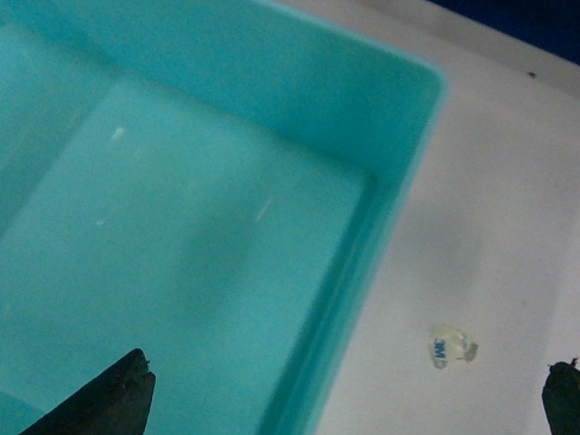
the blue bin L/R of the jaws	left
the blue bin ahead of fingertips along the gripper's pointing direction (metres)	0.221
